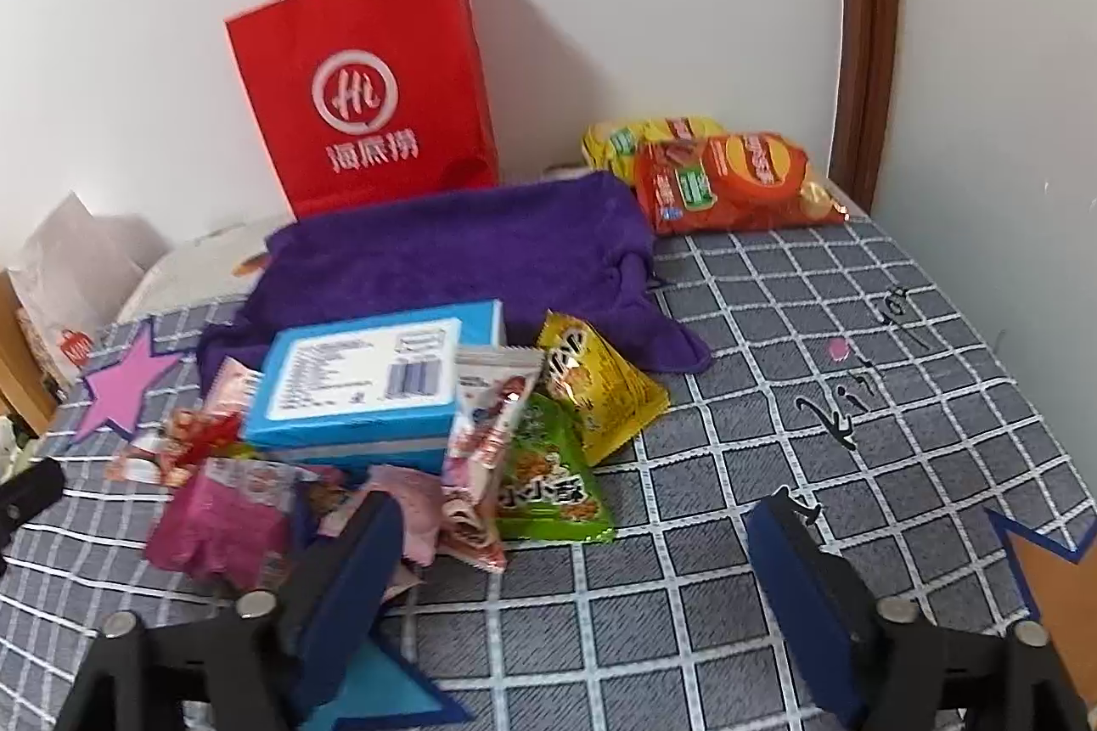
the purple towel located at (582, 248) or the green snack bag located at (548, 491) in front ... The green snack bag
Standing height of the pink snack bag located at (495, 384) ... 9.1 cm
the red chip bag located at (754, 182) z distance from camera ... 43.7 cm
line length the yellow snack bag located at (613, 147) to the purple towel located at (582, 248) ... 13.4 cm
